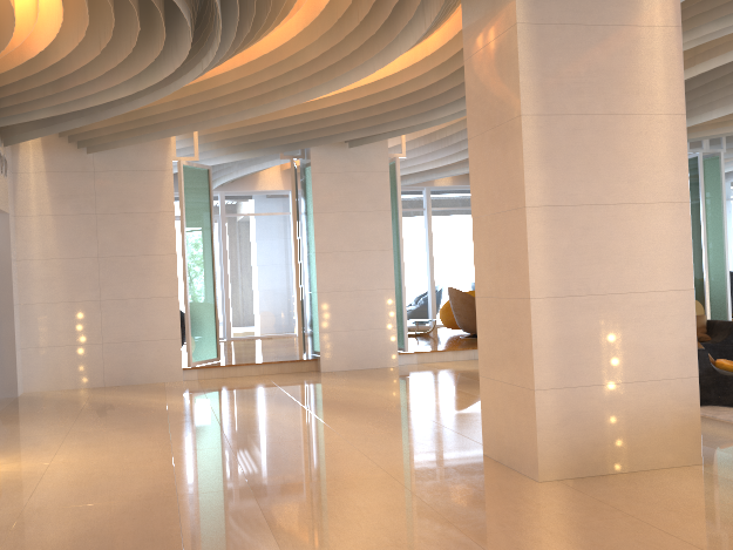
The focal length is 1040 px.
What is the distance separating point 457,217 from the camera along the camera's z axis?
81.5 feet

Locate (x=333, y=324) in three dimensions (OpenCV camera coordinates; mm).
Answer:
(-507, 773, 16443)

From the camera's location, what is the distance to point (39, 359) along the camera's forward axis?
15.9 meters

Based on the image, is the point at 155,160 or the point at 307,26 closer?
the point at 307,26

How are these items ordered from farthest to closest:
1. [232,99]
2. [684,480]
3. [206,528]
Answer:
1. [232,99]
2. [684,480]
3. [206,528]

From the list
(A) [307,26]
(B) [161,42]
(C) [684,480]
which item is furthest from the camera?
(A) [307,26]

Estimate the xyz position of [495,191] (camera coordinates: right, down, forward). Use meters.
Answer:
(0.95, -0.61, 7.61)

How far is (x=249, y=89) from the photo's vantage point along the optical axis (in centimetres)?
1263

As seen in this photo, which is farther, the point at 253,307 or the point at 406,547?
the point at 253,307

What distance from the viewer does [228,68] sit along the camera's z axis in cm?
1223

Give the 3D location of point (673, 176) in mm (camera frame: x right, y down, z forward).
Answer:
(2176, -699, 7217)

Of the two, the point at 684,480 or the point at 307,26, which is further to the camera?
the point at 307,26

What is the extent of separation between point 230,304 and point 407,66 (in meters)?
12.4

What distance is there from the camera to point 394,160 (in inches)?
671

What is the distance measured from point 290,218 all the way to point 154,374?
8.48 metres

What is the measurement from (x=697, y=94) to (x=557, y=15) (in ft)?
26.0

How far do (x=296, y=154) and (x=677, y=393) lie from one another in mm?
11427

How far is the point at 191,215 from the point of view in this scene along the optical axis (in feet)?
54.6

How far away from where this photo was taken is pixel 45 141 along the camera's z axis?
15923mm

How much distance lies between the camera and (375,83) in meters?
13.5

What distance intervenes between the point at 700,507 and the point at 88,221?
11963 mm

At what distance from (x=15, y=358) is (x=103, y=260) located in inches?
75.1

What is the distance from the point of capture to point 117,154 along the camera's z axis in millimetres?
16127
